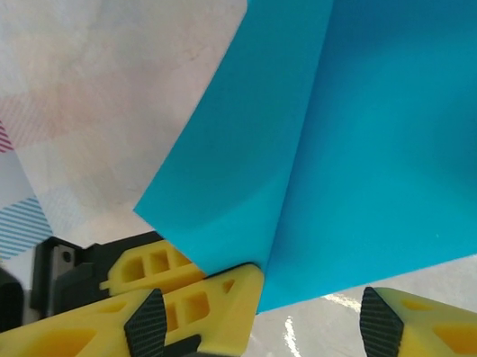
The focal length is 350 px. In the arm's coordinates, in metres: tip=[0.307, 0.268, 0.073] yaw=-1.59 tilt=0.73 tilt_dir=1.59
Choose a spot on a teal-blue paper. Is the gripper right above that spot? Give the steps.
Teal-blue paper: pixel (426, 90)
Spot straight below the gripper: (367, 211)
Offset right in the image ~ 0.012 m
Offset up in the image ~ 0.048 m
Image right, in the arm's axes = (cos(yaw), sin(yaw)) = (cos(-1.59), sin(-1.59)) = (-0.019, -1.000)
Image up, in the arm's axes = (-sin(yaw), cos(yaw)) = (1.000, -0.019)
Move = offset right * image right + offset up * image up = 0.012 * (-0.019, -1.000) + 0.048 * (1.000, -0.019) = (0.048, -0.013) m
New position = tip + move = (0.307, 0.268) + (0.048, -0.013) = (0.355, 0.255) m
Distance to move = sqrt(0.048**2 + (-0.013)**2) = 0.050 m
Lined up (within 0.02 m)? 0.050 >= 0.02, so no
